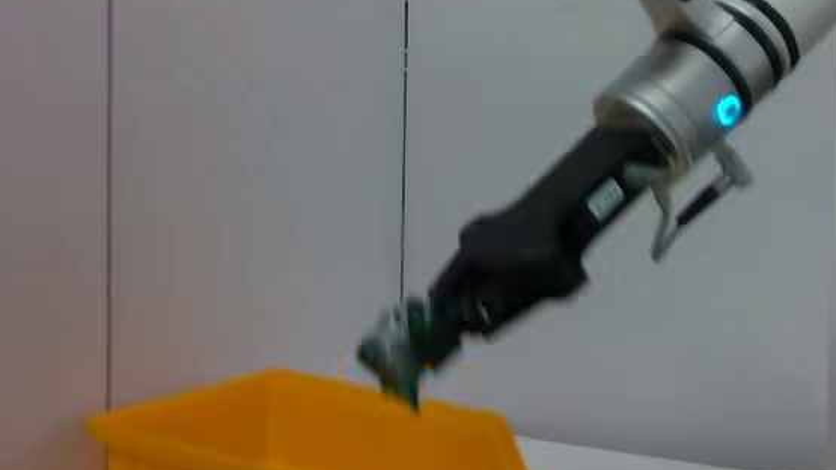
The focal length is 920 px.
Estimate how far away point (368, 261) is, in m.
0.849
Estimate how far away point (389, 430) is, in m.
0.552
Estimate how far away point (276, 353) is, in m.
0.705
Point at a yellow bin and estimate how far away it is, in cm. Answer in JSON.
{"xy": [279, 454], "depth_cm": 59.9}
